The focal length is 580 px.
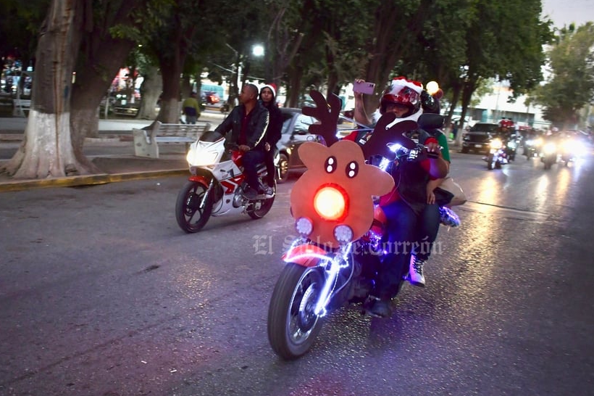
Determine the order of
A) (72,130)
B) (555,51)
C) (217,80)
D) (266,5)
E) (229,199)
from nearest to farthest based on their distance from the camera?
(229,199), (72,130), (266,5), (217,80), (555,51)

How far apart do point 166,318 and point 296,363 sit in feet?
3.74

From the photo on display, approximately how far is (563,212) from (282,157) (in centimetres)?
571

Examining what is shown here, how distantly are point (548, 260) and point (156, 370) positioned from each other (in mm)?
5416

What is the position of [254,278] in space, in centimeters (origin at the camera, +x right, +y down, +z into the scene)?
(-40, 75, 547)

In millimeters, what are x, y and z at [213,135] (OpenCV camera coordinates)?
(-1009, -747, 7066)

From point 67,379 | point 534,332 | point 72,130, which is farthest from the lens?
point 72,130

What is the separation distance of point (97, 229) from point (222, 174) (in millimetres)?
1604

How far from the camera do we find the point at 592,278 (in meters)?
6.52

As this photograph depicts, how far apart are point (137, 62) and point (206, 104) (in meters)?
28.4

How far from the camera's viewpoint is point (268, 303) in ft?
15.7

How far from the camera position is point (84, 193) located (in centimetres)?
938

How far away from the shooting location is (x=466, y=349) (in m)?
4.20

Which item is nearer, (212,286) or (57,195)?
(212,286)

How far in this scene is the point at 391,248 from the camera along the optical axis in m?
4.21

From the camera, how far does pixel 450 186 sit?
451 cm

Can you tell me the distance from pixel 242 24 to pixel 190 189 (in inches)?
536

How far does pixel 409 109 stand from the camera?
421cm

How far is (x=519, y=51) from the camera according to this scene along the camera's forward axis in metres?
31.8

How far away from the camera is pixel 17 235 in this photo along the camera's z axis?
641 cm

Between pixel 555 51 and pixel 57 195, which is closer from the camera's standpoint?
pixel 57 195

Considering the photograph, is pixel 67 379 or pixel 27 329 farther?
pixel 27 329

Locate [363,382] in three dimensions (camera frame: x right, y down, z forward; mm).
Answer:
(400, 1112, 3524)
